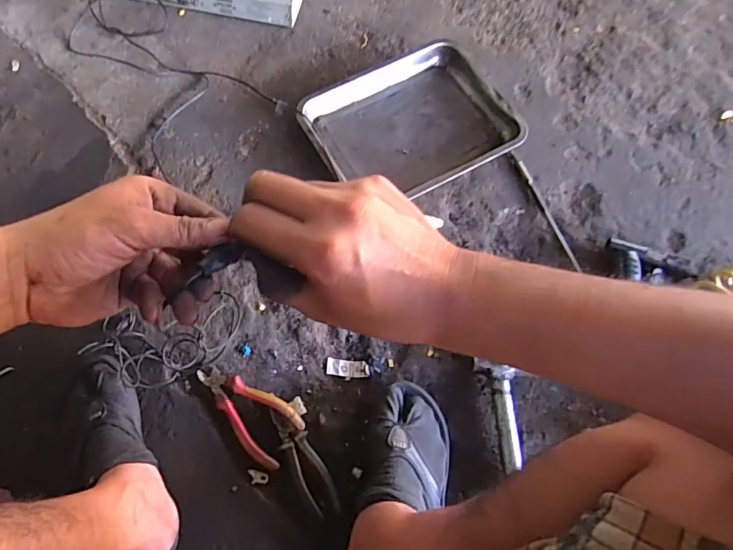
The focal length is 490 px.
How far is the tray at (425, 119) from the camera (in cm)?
90.5
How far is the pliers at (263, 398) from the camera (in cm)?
71.9
